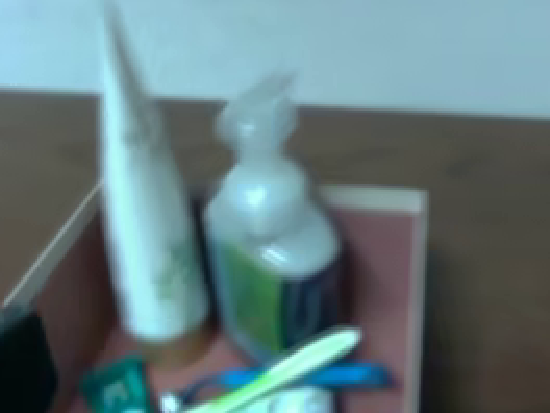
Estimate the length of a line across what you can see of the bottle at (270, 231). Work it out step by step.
Actual size ≈ 13.0 cm
Endpoints: (243, 94), (293, 346)
Size in pixels = √((293 − 243)² + (346 − 94)²) = 257 px
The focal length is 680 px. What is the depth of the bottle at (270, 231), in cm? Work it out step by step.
Distance = focal length × actual size / size in pixels = 680 × 13.0 / 257 = 34.4 cm
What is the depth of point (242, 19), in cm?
61.7
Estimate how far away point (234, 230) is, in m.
0.328
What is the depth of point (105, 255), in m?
0.392
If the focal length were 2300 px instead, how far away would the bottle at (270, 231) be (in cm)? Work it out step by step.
Distance = focal length × actual size / size in pixels = 2300 × 13.0 / 257 = 116.3 cm
